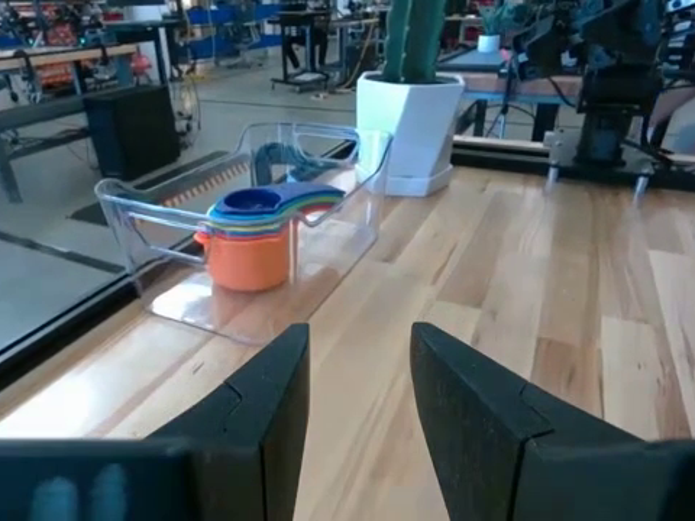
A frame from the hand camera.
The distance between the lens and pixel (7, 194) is 2.976 meters.
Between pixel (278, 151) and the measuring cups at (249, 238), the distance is 0.263 meters.
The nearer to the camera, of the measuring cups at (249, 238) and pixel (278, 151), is the measuring cups at (249, 238).
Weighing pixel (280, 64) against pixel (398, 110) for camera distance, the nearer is pixel (398, 110).
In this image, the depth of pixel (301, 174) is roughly 0.638 meters.
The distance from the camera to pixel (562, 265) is 0.457 meters.
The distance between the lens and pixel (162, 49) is 3.877 meters.
